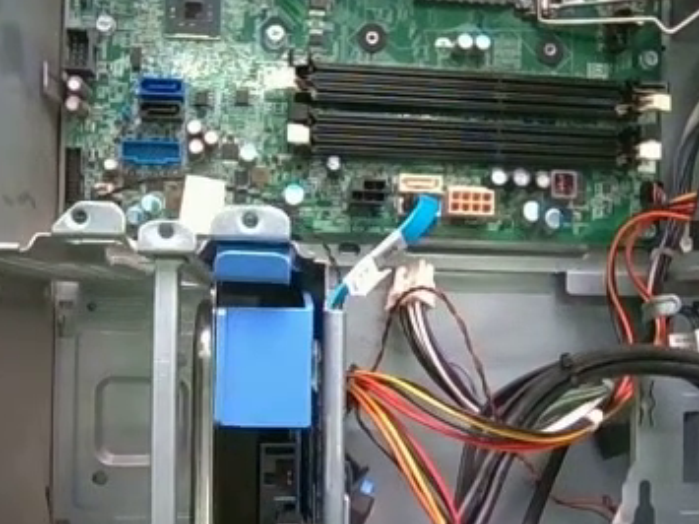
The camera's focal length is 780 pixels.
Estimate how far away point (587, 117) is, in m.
0.32
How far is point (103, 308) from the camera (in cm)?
31.8
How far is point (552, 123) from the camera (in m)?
0.32
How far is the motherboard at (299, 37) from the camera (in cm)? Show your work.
Physical size ~ 24.3 cm
Opposite edges: (65, 37), (660, 37)
Size in the image = 660 - 65 = 595 px
Distance from the camera = focal length * physical size / size in the image = 780 * 24.3 / 595 = 31.9 cm
